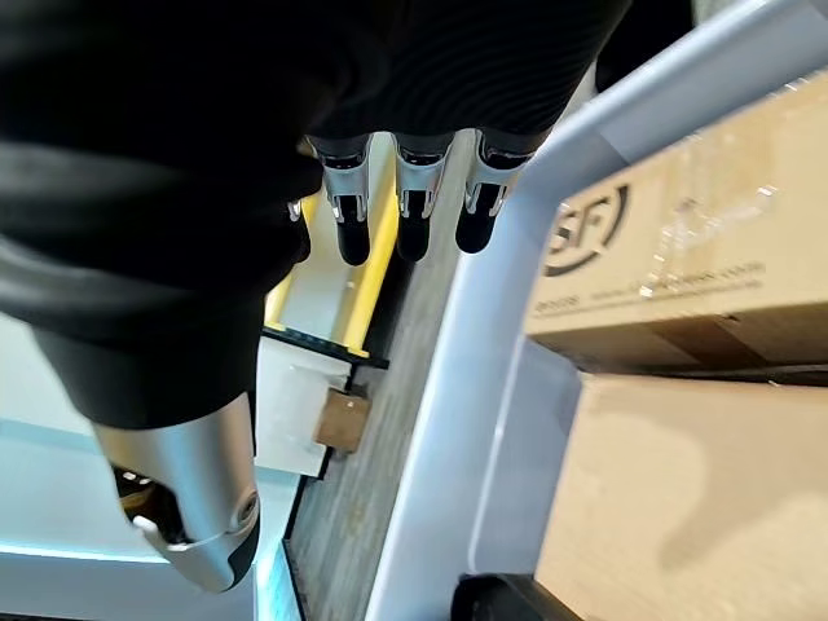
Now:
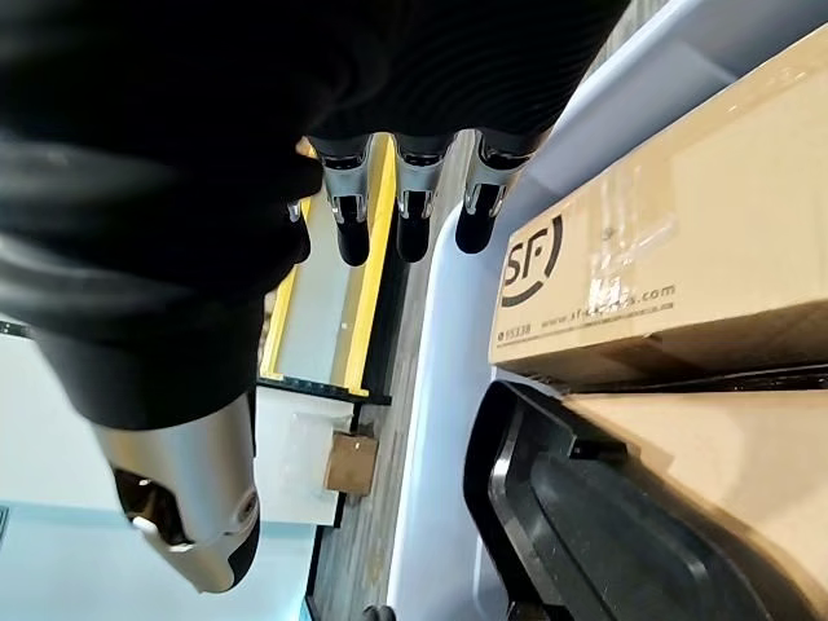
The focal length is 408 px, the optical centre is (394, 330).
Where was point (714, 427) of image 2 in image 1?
[771, 418]
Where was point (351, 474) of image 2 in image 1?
[341, 431]
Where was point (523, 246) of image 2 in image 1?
[577, 214]
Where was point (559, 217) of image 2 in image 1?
[626, 186]
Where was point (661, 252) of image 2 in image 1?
[752, 229]
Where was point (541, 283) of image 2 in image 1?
[596, 254]
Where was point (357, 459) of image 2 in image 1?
[349, 418]
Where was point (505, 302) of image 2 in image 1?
[549, 271]
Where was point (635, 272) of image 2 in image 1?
[717, 246]
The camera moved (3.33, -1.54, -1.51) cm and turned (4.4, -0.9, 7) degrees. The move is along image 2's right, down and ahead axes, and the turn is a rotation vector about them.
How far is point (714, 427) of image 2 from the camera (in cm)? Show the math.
Same point in image 1: (771, 418)
Lens distortion: small
Corrected for the turn = (771, 418) rotated by (-4.4, 0.9, -7) degrees = (799, 404)
Shift in x = 799 - 714 = 85 px
Pixels from centre = 799 - 394 = 405 px
Depth = (focal length · move right - pixels from centre · move ahead) / shift = (408 · 3.33 - 405 · (-1.51)) / 85 = (1358.64 - (-611.55)) / 85 = 1970.19 / 85 = 23.2 cm
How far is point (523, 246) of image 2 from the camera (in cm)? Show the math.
Same point in image 1: (577, 214)
Lens distortion: small
Corrected for the turn = (577, 214) rotated by (-4.4, 0.9, -7) degrees = (567, 225)
Shift in x = 567 - 523 = 44 px
Pixels from centre = 567 - 394 = 173 px
Depth = (focal length · move right - pixels from centre · move ahead) / shift = (408 · 3.33 - 173 · (-1.51)) / 44 = (1358.64 - (-261.23)) / 44 = 1619.87 / 44 = 36.8 cm
